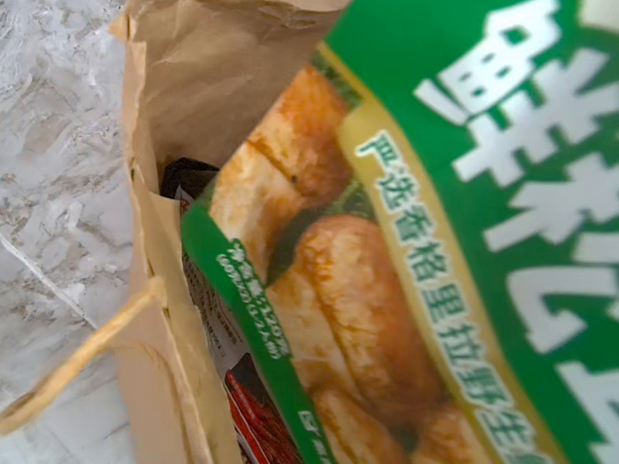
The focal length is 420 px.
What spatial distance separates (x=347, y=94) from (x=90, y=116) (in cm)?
39.7

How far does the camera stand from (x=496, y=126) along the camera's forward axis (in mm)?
77

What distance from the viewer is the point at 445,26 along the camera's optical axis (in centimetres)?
7.9

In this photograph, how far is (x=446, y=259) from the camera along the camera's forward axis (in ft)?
0.278

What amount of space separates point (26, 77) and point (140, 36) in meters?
0.370

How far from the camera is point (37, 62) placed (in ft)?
1.313

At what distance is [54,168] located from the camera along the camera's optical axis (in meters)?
0.362

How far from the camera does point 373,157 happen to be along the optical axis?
0.091 metres

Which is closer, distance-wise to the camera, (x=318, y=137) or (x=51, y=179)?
(x=318, y=137)

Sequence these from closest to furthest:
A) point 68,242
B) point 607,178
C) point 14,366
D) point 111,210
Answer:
point 607,178 < point 14,366 < point 68,242 < point 111,210

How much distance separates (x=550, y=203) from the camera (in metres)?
0.074

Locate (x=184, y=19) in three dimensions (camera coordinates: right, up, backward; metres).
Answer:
(-0.041, 0.064, -0.134)

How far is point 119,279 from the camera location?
1.146 feet

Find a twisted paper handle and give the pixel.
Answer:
[75, 366]

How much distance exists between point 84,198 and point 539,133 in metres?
0.380

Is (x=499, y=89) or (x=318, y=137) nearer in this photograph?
(x=499, y=89)

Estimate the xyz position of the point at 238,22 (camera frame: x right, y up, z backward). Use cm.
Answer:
(-2.5, 6.6, -14.5)

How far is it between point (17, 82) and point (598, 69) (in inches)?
18.59
